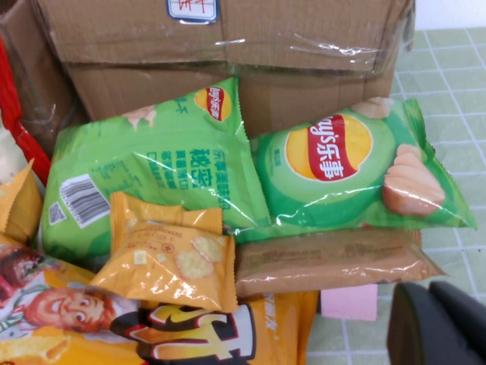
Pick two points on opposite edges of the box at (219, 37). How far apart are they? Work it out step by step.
True span ≈ 27.5 cm
Edges: (51, 37), (399, 37)
Apparent span = 399 − 51 = 348 px
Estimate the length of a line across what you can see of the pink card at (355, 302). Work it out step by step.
True span ≈ 3.5 cm
Edges: (321, 302), (377, 302)
Apparent span = 377 − 321 = 56 px
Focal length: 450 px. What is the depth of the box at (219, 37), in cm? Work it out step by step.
Distance = focal length × true span ÷ apparent span = 450 × 27.5 ÷ 348 = 35.6 cm
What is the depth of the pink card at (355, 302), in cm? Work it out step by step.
Distance = focal length × true span ÷ apparent span = 450 × 3.5 ÷ 56 = 28.1 cm
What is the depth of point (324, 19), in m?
0.326
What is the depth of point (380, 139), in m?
0.332
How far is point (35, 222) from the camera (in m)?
0.369
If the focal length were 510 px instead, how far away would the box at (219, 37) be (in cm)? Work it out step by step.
Distance = focal length × true span ÷ apparent span = 510 × 27.5 ÷ 348 = 40.3 cm
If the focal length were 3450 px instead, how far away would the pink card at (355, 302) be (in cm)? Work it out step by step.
Distance = focal length × true span ÷ apparent span = 3450 × 3.5 ÷ 56 = 215.6 cm
